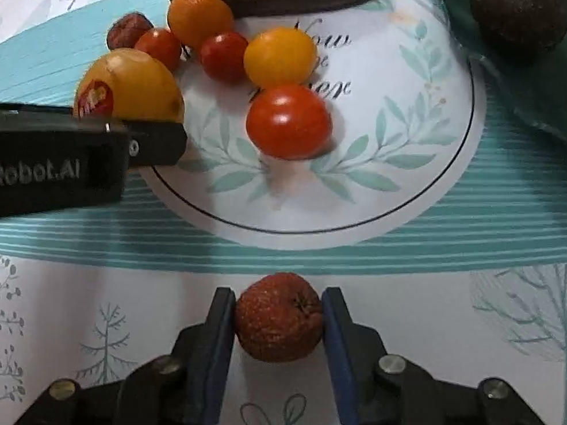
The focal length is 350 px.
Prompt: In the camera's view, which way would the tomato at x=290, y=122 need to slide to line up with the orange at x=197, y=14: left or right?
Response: left

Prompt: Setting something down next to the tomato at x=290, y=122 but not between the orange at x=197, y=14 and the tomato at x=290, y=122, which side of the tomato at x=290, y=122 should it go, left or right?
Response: right

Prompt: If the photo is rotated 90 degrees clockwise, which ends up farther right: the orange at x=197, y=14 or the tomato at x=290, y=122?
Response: the orange

